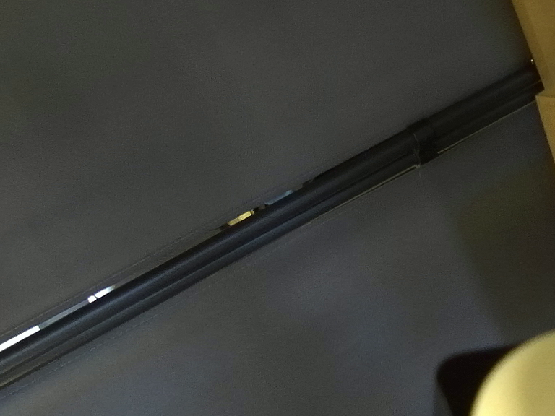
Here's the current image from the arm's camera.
Along the camera's viewing axis, the spot at 406,303 is seventy-four centimetres out.
Of the spot at 216,183 and the spot at 485,404, the camera is closer to the spot at 485,404.
Judging by eye, the spot at 513,79 is seventy-three centimetres from the camera.
